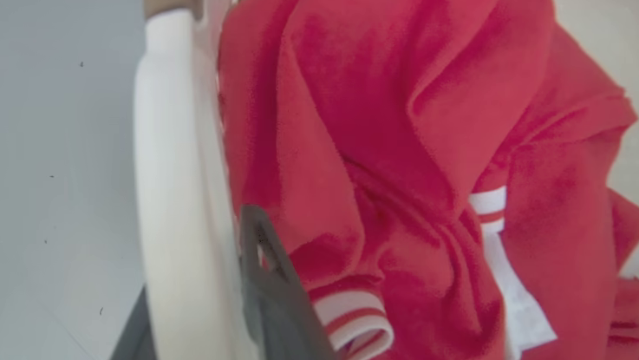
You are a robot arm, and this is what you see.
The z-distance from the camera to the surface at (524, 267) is 19.4 cm.
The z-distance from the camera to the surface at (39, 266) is 20.8 cm.
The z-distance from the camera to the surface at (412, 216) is 17.2 cm.
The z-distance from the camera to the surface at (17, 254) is 20.5 cm.
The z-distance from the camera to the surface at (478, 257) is 17.8 cm.
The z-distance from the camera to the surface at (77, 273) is 21.3 cm.
